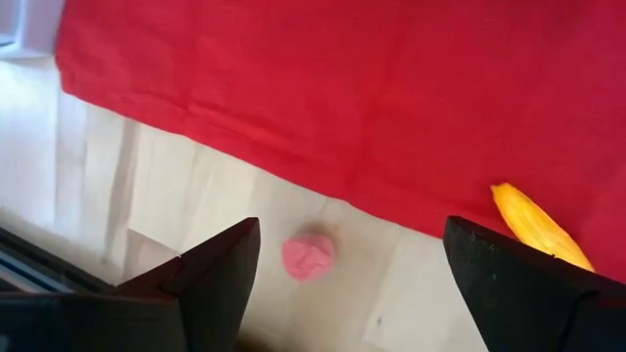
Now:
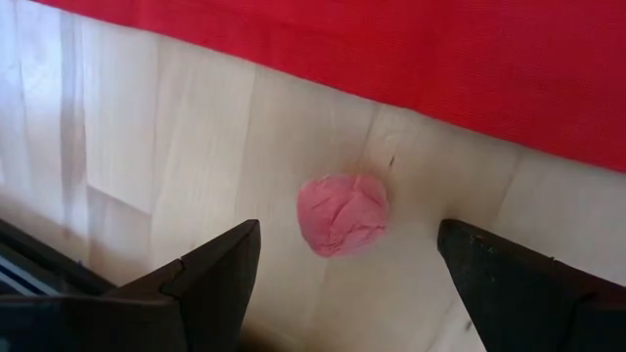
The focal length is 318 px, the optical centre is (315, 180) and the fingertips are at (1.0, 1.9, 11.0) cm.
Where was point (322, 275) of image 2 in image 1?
[295, 292]
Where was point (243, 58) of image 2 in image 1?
[250, 164]
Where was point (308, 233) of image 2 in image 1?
[288, 267]
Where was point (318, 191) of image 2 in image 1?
[294, 243]
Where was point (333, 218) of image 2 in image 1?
[302, 259]
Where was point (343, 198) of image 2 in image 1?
[308, 248]
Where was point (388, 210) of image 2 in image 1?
[333, 257]
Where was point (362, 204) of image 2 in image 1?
[319, 252]
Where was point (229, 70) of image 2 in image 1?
[241, 170]
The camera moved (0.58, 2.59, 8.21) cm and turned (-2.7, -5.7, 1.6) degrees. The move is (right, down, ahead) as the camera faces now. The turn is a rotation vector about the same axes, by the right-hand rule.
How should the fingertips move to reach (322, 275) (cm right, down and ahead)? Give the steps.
Match in image 1: (295, 292)
Lens distortion: small
Corrected for the turn = (295, 292) rotated by (2.7, 5.7, -1.6) degrees = (330, 275)
Disparity in x = 330 - 322 = 8 px, too small to triangulate
Depth ≈ 12.7 cm
Right of the camera = (x - centre x) * depth / focal length = (322 - 315) * 12.7 / 318 = 0.3 cm
Down from the camera = (y - centre y) * depth / focal length = (275 - 180) * 12.7 / 318 = 3.8 cm
Offset = (right, down, depth) - fingertips = (0.3, 3.8, 12.7) - (1.0, 1.9, 11.0) = (-0.7, 1.9, 1.7) cm
Is that point where the fingertips would close? no
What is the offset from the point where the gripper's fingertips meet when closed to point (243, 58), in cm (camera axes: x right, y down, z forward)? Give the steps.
Match in image 1: (250, 164)
Lens distortion: small
Corrected for the turn = (250, 164) rotated by (2.7, 5.7, -1.6) degrees = (282, 151)
Disparity in y = 151 - 58 = 93 px
Pixels from centre = 151 - 180 = -29 px
Depth = (focal length * move down - pixels from centre * move ahead) / disparity = (318 * 2.59 - (-29) * 8.21) / 93 = (823.62 - (-238.09)) / 93 = 1061.71 / 93 = 11.4 cm
Right of the camera = (x - centre x) * depth / focal length = (243 - 315) * 11.4 / 318 = -2.6 cm
Down from the camera = (y - centre y) * depth / focal length = (58 - 180) * 11.4 / 318 = -4.4 cm
Offset = (right, down, depth) - fingertips = (-2.6, -4.4, 11.4) - (1.0, 1.9, 11.0) = (-3.6, -6.3, 0.4) cm
Is that point where the fingertips would close? no
